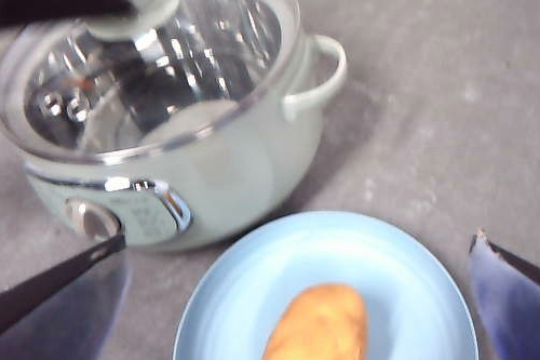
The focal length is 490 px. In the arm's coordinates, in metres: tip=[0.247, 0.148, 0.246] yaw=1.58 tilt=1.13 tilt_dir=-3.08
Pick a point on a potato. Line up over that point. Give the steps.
Potato: at (314, 340)
Going straight down, the gripper lands: below the image
Gap right in the image ≈ -0.010 m
Gap up in the image ≈ 0.045 m
Image right, in the arm's axes = (cos(yaw), sin(yaw)) = (cos(1.58), sin(1.58)) = (-0.009, 1.000)
Image up, in the arm's axes = (-sin(yaw), cos(yaw)) = (-1.000, -0.009)
Move = gap right × image right + gap up × image up = -0.010 × (-0.009, 1.000) + 0.045 × (-1.000, -0.009) = (-0.045, -0.010) m
Goal = tip + move = (0.247, 0.148) + (-0.045, -0.010) = (0.202, 0.138) m
Length of the move = √((-0.045)² + (-0.010)²) = 0.046 m
Lined up before the move (within 0.02 m)? 0.046 ≥ 0.02, so no
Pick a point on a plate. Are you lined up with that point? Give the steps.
Plate: at (410, 307)
Going straight down, the gripper lands: below the image
Gap right in the image ≈ 0.056 m
Gap up in the image ≈ 0.086 m
Image right, in the arm's axes = (cos(yaw), sin(yaw)) = (cos(1.58), sin(1.58)) = (-0.009, 1.000)
Image up, in the arm's axes = (-sin(yaw), cos(yaw)) = (-1.000, -0.009)
Move = gap right × image right + gap up × image up = 0.056 × (-0.009, 1.000) + 0.086 × (-1.000, -0.009) = (-0.087, 0.055) m
Goal = tip + move = (0.247, 0.148) + (-0.087, 0.055) = (0.160, 0.203) m
Length of the move = √((-0.087)² + 0.055²) = 0.103 m
Lined up (within 0.02 m)? 0.103 ≥ 0.02, so no
